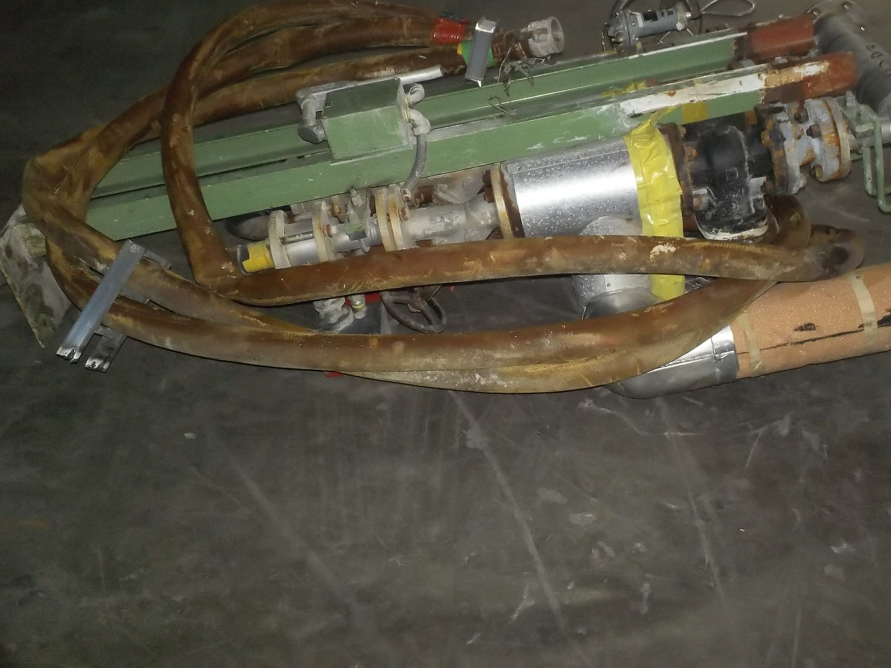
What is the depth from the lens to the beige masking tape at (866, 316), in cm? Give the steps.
Edges: (856, 273), (874, 352)
Physical size across the line of sight: about 16.3 cm
Size in the image = sqrt((874 - 856)^2 + (352 - 273)^2) = 81 px
Focal length: about 1190 px
Distance from the camera = focal length * physical size / size in the image = 1190 * 16.3 / 81 = 239.5 cm
